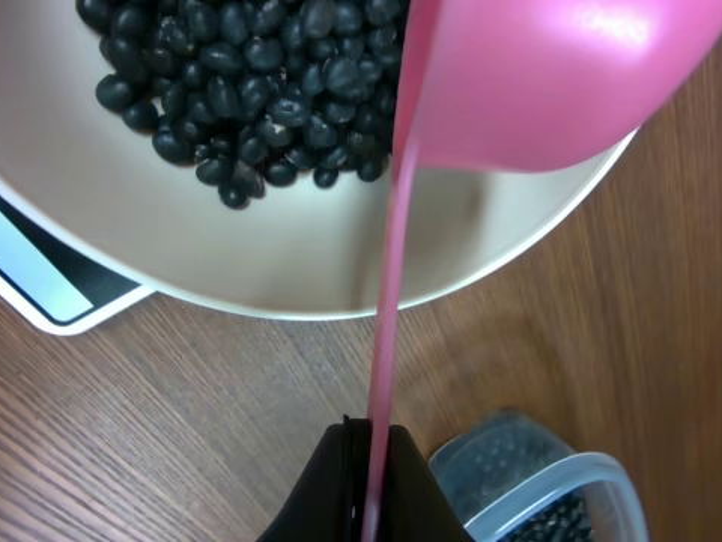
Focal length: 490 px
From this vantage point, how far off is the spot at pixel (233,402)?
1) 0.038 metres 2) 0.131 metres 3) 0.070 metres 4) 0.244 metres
4
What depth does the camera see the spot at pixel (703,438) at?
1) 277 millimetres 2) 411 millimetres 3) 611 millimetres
2
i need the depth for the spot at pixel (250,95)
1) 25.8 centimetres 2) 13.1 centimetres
2
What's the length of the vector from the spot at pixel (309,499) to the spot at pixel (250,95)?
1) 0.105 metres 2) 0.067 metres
1
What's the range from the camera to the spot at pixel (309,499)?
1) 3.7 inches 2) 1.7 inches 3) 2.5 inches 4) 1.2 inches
3
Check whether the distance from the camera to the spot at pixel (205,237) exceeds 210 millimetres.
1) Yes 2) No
2
